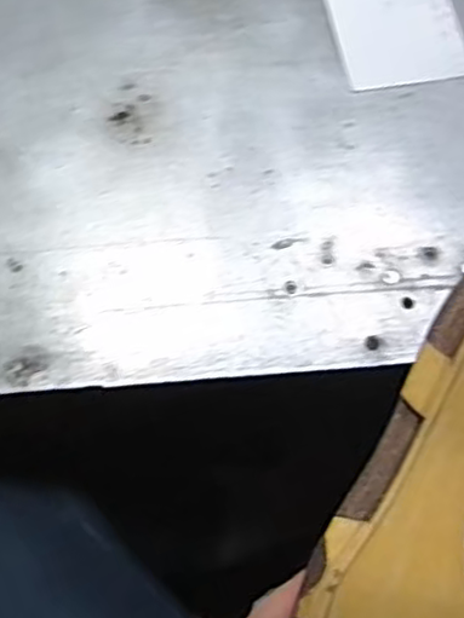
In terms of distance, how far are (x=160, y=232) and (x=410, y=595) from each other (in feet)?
1.10

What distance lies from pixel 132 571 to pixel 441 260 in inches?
13.12

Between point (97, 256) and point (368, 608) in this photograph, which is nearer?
point (368, 608)

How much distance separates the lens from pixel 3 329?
54.9 centimetres

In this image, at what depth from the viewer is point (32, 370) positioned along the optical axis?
0.54 meters

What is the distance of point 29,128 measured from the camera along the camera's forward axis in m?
0.61

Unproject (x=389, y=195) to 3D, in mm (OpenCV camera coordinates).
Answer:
(121, -88, 610)

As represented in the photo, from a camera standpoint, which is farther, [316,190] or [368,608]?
[316,190]

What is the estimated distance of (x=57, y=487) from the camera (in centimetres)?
63.0

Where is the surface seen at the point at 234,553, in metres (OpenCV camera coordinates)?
(0.002, 0.252, 0.788)

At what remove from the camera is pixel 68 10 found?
665 millimetres

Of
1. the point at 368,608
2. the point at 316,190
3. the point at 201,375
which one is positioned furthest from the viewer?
the point at 316,190

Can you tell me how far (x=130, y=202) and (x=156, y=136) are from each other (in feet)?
0.20

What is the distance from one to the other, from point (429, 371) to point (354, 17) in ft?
1.40

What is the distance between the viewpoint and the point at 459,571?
33.9 cm

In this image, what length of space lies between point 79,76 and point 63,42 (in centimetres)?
3.9

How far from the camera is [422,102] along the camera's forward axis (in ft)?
2.09

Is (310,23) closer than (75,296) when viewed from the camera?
No

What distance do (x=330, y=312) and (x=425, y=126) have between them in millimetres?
177

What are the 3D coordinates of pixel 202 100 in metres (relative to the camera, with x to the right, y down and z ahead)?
(-0.024, -0.168, 0.627)

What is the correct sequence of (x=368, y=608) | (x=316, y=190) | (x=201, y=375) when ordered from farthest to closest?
(x=316, y=190)
(x=201, y=375)
(x=368, y=608)

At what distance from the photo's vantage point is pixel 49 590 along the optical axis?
21.64 inches

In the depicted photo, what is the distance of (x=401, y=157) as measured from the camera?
61.9 centimetres
